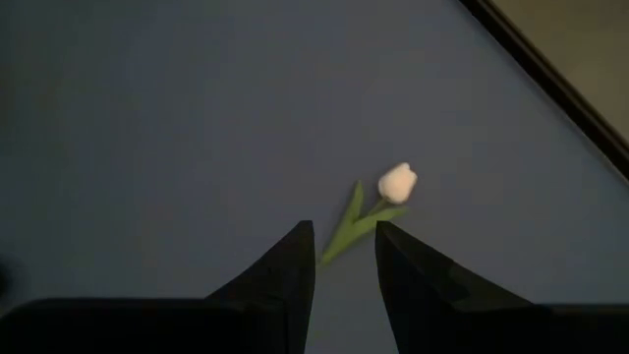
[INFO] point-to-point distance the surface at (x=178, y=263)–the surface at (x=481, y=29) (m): 0.487
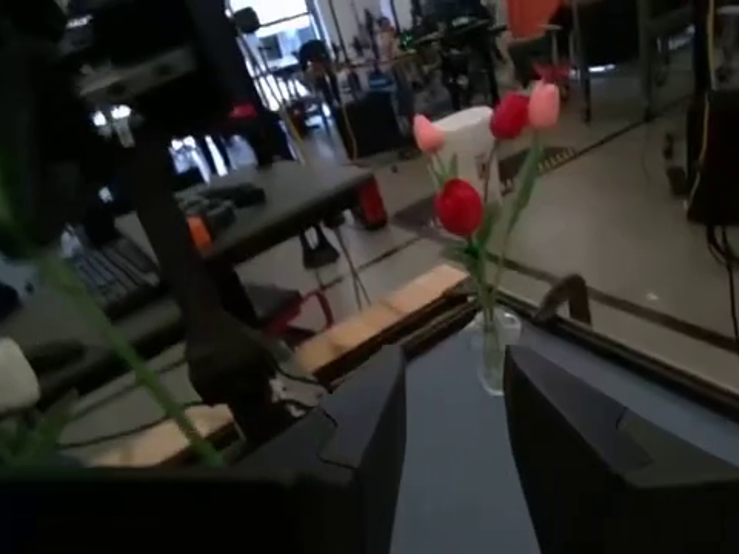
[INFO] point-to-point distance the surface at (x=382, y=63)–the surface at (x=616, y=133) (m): 2.143
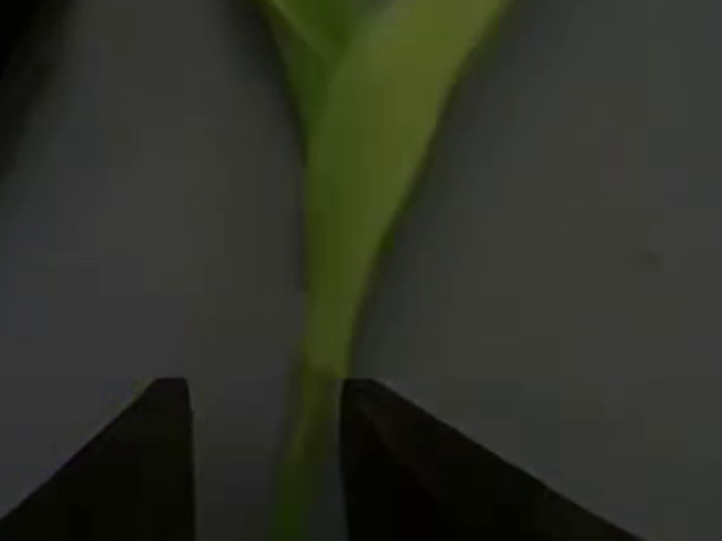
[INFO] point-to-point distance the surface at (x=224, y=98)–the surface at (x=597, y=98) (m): 0.058
